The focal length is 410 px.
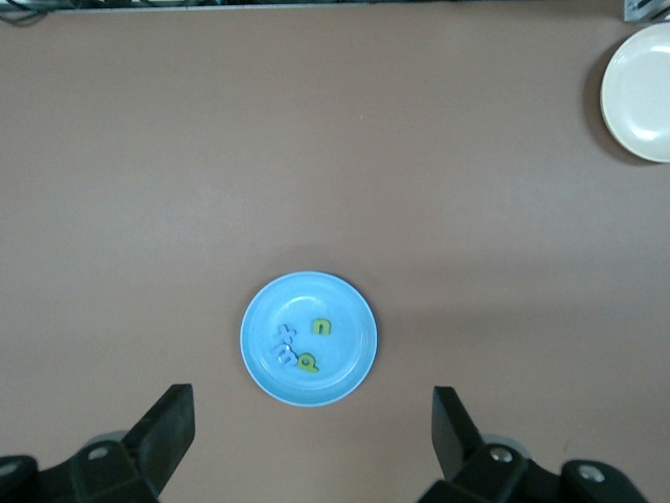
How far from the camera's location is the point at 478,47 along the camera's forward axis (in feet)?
1.986

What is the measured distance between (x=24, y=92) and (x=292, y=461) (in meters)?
0.682

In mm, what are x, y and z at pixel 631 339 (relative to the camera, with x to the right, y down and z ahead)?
(458, 129, 627)

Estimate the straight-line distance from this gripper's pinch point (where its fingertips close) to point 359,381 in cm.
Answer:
44.6

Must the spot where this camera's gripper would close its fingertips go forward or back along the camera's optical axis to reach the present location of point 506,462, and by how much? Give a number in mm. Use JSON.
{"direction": "back", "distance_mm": 64}

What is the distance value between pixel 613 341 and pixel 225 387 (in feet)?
1.983

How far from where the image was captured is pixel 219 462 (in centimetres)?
61.9

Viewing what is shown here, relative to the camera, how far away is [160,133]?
1.966ft

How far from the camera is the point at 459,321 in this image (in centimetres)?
61.9

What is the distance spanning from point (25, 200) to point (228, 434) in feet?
1.523

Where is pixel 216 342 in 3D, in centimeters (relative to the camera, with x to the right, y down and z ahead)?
(-18.5, 13.0, 61.2)

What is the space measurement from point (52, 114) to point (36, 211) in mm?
145

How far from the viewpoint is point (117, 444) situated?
11.0 cm

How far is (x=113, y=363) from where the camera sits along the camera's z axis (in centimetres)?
61.1

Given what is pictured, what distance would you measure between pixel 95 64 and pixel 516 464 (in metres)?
0.720

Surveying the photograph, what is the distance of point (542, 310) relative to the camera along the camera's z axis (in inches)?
24.46

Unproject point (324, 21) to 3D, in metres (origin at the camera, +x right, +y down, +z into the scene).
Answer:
(-0.021, -0.348, 0.599)

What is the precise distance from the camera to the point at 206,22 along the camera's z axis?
59.5cm

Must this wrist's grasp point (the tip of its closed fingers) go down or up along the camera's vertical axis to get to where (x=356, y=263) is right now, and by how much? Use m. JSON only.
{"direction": "up", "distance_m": 0.051}

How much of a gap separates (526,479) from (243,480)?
0.629 meters

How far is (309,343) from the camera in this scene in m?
0.610

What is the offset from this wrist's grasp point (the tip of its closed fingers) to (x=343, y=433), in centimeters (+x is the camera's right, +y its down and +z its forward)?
(1.9, 21.0, 45.7)
